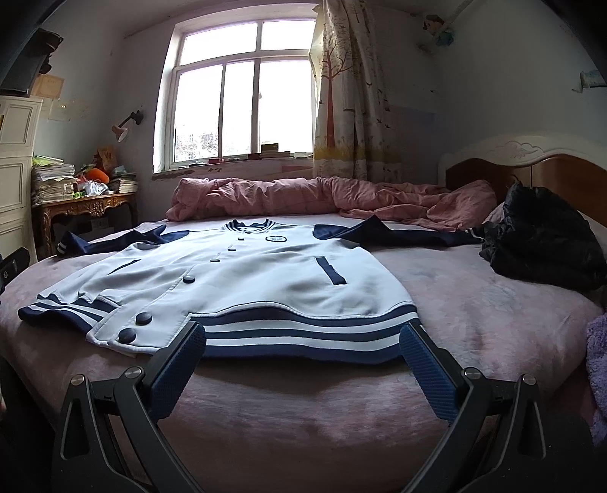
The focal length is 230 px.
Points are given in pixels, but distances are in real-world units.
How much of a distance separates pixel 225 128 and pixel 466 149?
5.912 feet

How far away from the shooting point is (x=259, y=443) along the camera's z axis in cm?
10.1

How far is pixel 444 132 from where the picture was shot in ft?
4.62

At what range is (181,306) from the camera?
21.8 centimetres

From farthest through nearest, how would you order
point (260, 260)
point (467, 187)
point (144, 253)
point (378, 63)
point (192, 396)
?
1. point (378, 63)
2. point (467, 187)
3. point (144, 253)
4. point (260, 260)
5. point (192, 396)

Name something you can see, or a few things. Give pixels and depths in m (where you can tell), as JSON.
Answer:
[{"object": "jacket", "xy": [246, 281], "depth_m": 0.319}, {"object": "wooden headboard", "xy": [550, 167]}, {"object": "black garment", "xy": [546, 239]}]

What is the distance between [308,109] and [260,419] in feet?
6.29

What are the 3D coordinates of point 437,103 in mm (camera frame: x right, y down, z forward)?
(1103, -1258, 1376)

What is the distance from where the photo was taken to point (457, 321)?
19.7 cm

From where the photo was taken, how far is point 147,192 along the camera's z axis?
59.26 inches

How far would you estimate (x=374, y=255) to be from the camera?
484 mm

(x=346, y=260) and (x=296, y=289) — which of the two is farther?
(x=346, y=260)

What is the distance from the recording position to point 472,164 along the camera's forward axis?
1.15 m

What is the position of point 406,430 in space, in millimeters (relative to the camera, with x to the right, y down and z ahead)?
(64, 108, 104)

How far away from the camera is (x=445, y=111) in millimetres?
1329

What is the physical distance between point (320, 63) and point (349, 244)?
150.9cm

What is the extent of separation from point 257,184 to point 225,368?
48.53 inches

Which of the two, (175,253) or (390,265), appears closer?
(390,265)
